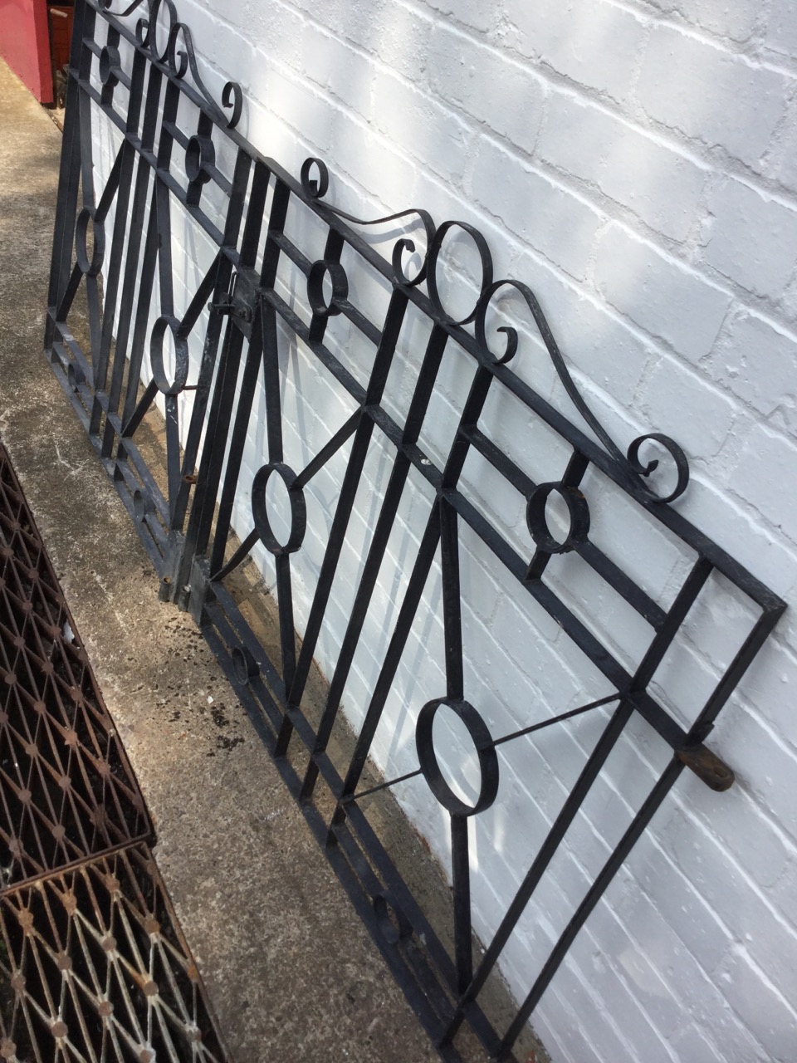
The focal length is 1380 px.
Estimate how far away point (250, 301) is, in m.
2.168
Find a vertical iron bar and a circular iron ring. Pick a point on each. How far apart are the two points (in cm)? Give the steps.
Vertical iron bar: pixel (462, 903), depth: about 186.5 cm
Circular iron ring: pixel (481, 752), depth: about 173.2 cm
Offset in the image plane: about 22.5 cm
Depth offset = 186.5 - 173.2 = 13.3 cm
Straight-line distance = sqrt(offset in the image plane^2 + depth offset^2) = sqrt(22.5^2 + 13.3^2) = 26.1 cm
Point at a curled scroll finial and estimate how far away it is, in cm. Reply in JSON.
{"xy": [575, 392], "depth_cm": 158.7}
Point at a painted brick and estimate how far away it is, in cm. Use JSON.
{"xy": [623, 165], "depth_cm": 152.4}
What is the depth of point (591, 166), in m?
1.559
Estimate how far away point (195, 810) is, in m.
2.204
